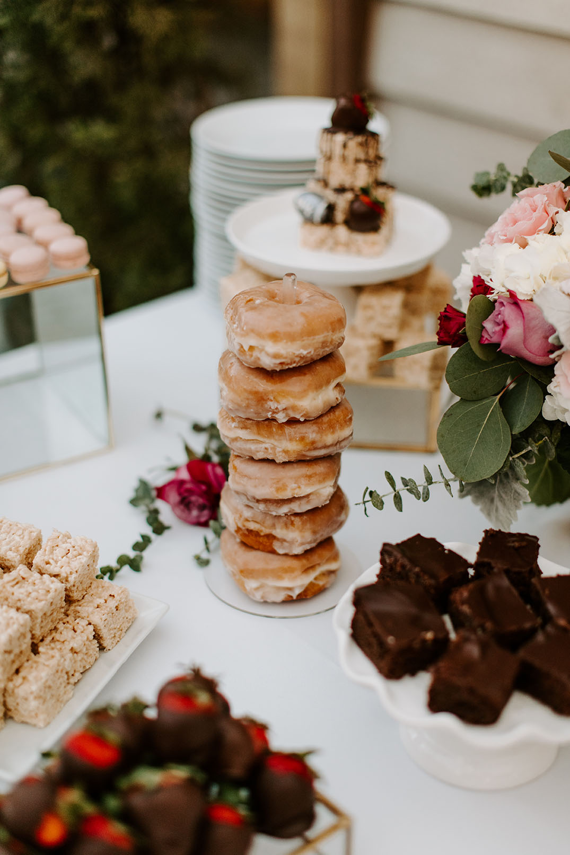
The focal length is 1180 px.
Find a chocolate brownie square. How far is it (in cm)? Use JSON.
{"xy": [397, 627], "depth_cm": 77.2}
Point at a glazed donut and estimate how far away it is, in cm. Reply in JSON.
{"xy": [288, 434], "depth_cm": 87.3}
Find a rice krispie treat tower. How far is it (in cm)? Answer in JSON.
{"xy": [348, 187], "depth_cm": 112.5}
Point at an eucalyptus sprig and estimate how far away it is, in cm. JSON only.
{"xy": [408, 488], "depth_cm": 90.9}
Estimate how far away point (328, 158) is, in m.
1.116
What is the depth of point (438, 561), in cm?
83.3
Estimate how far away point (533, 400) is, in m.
0.879
